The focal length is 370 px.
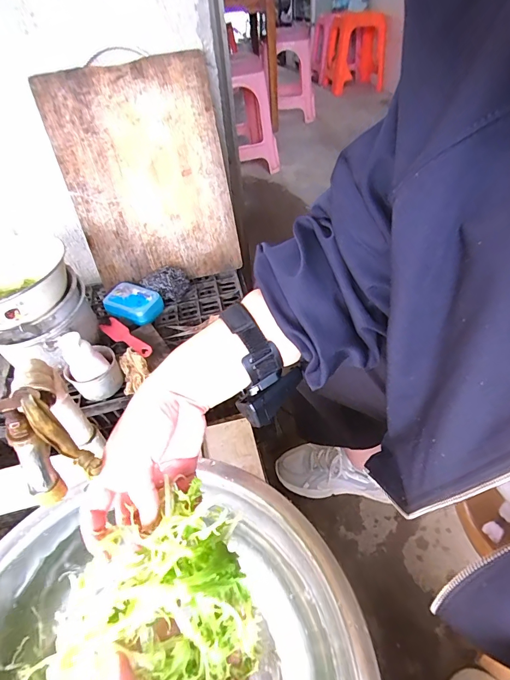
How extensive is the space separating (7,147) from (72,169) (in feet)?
0.432

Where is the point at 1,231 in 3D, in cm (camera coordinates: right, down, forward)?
(-57.5, -24.7, 83.8)

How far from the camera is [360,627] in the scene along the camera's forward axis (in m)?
0.287

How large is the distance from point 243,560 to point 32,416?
287 millimetres

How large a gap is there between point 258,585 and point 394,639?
0.347 meters

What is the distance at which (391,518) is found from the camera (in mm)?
704

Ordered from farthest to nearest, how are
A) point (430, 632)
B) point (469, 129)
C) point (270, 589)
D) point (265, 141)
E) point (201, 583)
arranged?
point (265, 141)
point (430, 632)
point (270, 589)
point (201, 583)
point (469, 129)

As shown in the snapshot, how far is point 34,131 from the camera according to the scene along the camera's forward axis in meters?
0.660

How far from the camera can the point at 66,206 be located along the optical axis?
31.11 inches

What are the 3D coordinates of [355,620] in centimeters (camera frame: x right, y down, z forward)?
(7.9, 22.2, 29.2)

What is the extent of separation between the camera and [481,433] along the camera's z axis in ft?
0.703

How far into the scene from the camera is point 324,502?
2.441 feet

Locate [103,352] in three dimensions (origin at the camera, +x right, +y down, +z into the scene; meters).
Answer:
(-0.267, 0.022, 0.650)

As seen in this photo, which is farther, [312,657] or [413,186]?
[312,657]

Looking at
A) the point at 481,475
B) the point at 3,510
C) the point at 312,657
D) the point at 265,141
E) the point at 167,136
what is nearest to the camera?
the point at 481,475

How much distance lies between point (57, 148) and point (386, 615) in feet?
3.240

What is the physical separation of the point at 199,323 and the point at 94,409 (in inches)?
9.66

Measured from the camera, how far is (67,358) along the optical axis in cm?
57.6

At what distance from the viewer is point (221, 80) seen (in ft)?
2.410

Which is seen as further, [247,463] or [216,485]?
[247,463]

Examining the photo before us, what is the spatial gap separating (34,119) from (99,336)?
396 mm

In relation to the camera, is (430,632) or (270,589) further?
(430,632)

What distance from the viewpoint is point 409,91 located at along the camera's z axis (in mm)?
198
